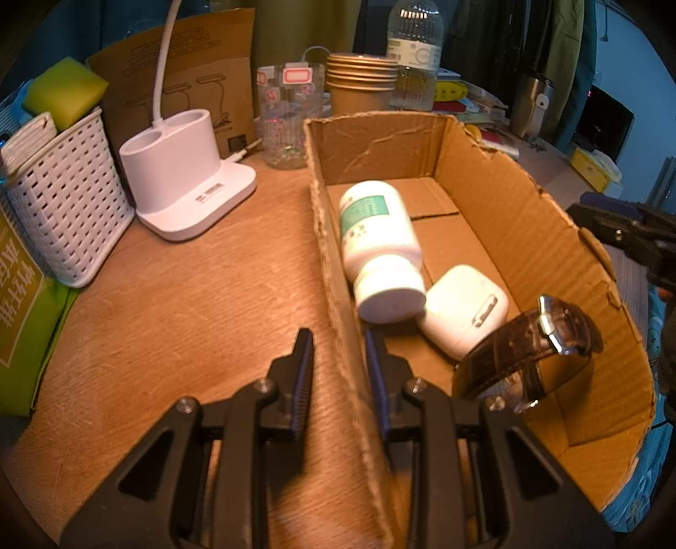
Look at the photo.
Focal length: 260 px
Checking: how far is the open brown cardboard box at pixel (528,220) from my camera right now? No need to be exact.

12 cm

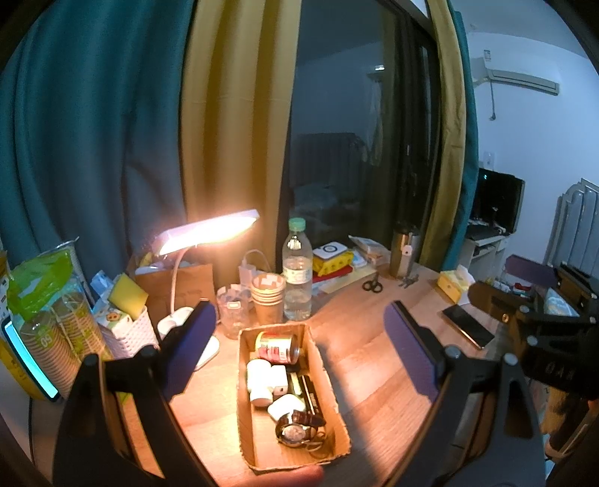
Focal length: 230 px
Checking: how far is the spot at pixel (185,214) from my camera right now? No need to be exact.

46 cm

